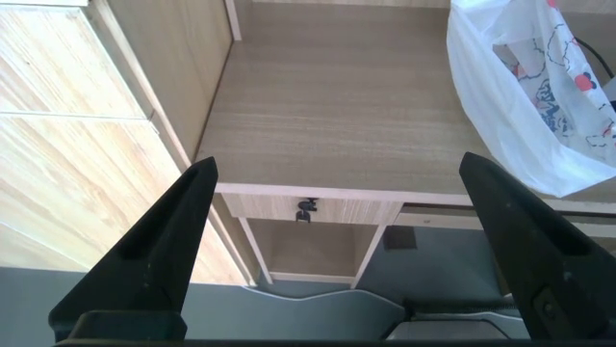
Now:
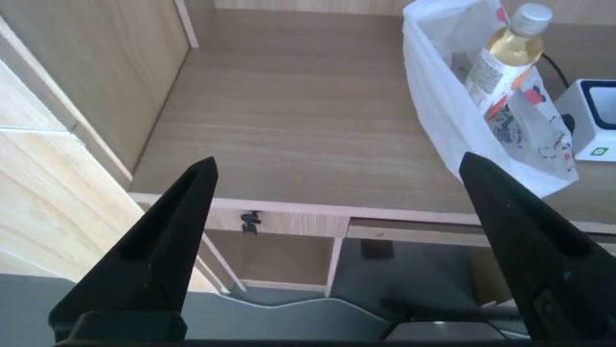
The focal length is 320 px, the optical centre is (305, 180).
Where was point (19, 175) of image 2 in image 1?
[84, 165]
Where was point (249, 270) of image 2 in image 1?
[278, 262]
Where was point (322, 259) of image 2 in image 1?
[349, 251]
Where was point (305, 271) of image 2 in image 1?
[332, 263]
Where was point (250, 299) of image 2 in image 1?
[276, 291]
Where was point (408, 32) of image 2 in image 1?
[455, 22]
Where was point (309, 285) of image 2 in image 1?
[337, 277]
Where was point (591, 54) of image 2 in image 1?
out of view
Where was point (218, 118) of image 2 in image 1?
[269, 108]
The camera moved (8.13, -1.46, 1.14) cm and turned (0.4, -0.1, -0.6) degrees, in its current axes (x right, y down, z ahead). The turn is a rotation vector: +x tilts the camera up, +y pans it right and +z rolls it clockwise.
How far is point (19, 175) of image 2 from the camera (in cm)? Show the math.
In image 1: (84, 165)
Lens distortion: small
Without the rotation = (84, 165) rotated by (-0.4, 0.1, 0.6) degrees = (85, 165)
Shift in x = 85 - 19 = 66 px
Pixels from centre = 85 - 305 = -220 px
Depth = (focal length * move right - pixels from centre * move ahead) / shift = (320 * 8.13 - (-220) * 1.14) / 66 = (2601.6 - (-250.8)) / 66 = 2852.4 / 66 = 43.2 cm
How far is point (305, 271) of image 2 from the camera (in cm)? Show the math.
In image 1: (332, 263)
Lens distortion: small
Without the rotation = (332, 263) rotated by (-0.4, 0.1, 0.6) degrees = (332, 266)
Shift in x = 332 - 305 = 27 px
Pixels from centre = 332 - 305 = 27 px
Depth = (focal length * move right - pixels from centre * move ahead) / shift = (320 * 8.13 - 27 * 1.14) / 27 = (2601.6 - 30.78) / 27 = 2570.82 / 27 = 95.2 cm
